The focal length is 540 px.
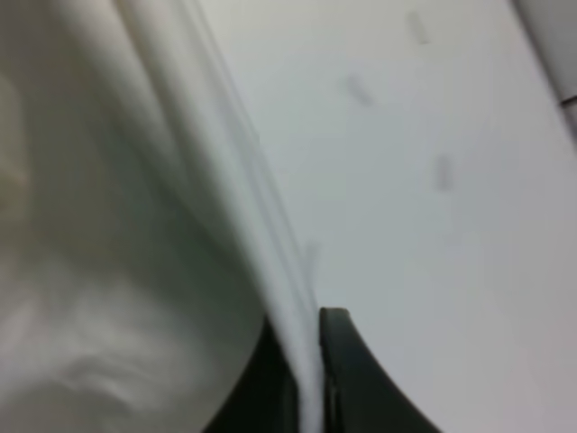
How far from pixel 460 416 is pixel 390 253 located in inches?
5.37

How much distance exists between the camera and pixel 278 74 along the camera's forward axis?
397 millimetres

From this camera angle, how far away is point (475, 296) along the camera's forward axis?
0.440 meters

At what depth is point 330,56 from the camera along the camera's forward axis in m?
0.417

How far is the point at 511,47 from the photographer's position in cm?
49.5

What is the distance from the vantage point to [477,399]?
42.9 cm

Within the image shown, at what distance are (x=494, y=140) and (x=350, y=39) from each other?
154 mm

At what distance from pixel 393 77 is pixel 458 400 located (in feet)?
0.846

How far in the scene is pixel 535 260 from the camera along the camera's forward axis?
471 millimetres

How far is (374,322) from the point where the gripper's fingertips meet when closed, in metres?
0.290

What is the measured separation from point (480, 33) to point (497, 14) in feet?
0.101

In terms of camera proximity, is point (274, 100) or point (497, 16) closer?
point (274, 100)

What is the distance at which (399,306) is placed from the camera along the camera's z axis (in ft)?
1.349

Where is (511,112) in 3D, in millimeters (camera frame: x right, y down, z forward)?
(198, -95, 483)

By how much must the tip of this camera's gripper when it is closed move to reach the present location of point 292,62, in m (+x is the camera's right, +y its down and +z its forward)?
(0.000, -0.147, 0.283)

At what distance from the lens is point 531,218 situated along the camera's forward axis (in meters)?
0.476

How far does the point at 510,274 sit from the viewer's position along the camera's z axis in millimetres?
458

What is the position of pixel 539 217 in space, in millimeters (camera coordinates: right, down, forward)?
(221, -2, 480)

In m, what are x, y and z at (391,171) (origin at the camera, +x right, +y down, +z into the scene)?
(0.082, -0.037, 0.423)

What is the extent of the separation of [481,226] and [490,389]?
0.129m

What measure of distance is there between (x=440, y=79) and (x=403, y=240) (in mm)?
143

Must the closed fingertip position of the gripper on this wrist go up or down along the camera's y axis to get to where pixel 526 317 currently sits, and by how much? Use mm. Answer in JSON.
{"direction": "down", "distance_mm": 51}
